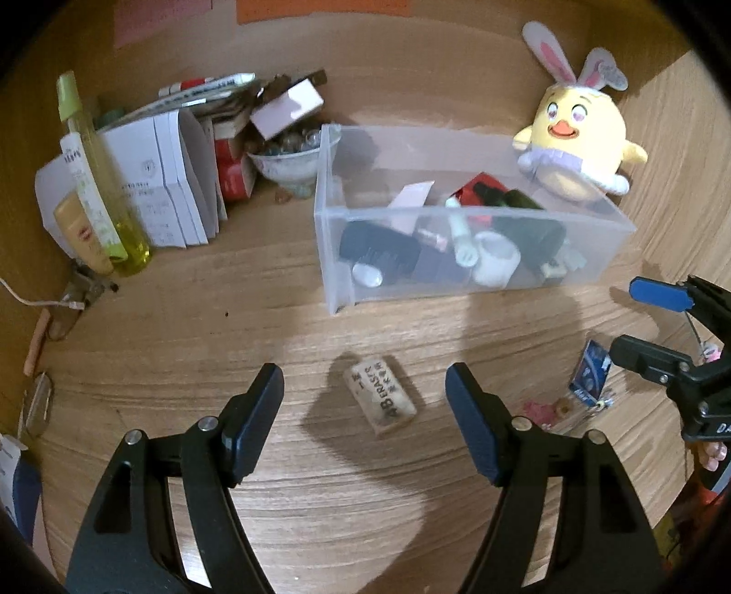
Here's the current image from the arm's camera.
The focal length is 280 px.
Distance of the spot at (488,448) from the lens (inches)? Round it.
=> Approximately 3 inches.
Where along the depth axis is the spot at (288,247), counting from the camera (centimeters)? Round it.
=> Somewhere near 23 centimeters.
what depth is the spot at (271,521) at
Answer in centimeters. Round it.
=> 10 centimeters from the camera.
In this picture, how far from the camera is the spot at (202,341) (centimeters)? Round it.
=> 17 centimeters, roughly.
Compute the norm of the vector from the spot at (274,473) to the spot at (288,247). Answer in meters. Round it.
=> approx 0.18 meters
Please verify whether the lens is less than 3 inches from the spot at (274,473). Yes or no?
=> no
